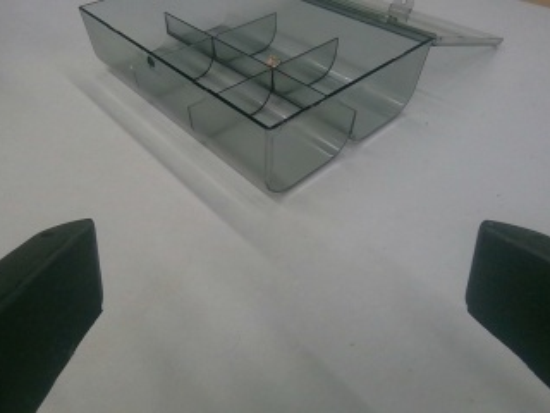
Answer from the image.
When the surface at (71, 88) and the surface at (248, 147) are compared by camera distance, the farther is the surface at (71, 88).
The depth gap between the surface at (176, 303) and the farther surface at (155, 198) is 3.7 cm.
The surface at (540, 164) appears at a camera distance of 21.4 cm.
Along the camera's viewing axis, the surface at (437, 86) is 26.4 cm out.
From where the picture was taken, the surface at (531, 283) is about 7.6 cm away.
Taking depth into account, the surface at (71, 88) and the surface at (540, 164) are 29.3 cm apart.
